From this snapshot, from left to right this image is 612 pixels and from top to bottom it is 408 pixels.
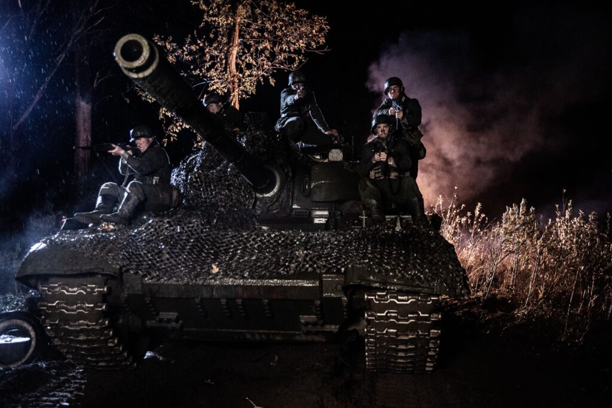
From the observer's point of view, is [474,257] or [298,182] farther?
[474,257]

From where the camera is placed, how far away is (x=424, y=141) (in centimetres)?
1423

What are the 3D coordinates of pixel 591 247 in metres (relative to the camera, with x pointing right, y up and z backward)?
(3.84, -0.58, -6.60)

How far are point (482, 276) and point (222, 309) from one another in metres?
5.52

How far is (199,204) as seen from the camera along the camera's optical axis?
540 centimetres

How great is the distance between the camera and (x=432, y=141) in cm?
1413

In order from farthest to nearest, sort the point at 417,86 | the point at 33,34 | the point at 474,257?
the point at 417,86, the point at 33,34, the point at 474,257

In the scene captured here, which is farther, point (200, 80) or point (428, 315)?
point (200, 80)

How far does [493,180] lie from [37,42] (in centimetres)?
1316

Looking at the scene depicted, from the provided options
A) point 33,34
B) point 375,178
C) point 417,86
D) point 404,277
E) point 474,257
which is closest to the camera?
point 404,277

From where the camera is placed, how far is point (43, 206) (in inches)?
500

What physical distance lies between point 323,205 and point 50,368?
3.29 meters

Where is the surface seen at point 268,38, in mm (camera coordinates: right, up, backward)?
(-993, 4403, -13055)

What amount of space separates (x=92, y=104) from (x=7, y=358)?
1093 centimetres

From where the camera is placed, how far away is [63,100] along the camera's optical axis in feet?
48.2

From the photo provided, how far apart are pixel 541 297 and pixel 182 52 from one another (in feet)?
35.3

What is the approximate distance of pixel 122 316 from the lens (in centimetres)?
469

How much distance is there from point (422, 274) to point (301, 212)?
1725 mm

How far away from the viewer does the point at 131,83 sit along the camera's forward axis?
49.8 ft

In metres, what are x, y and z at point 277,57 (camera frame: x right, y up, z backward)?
(-0.76, 3.92, -13.10)

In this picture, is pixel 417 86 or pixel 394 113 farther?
pixel 417 86

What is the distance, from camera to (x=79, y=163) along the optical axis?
12.3 meters

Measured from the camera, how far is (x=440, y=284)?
12.3 ft
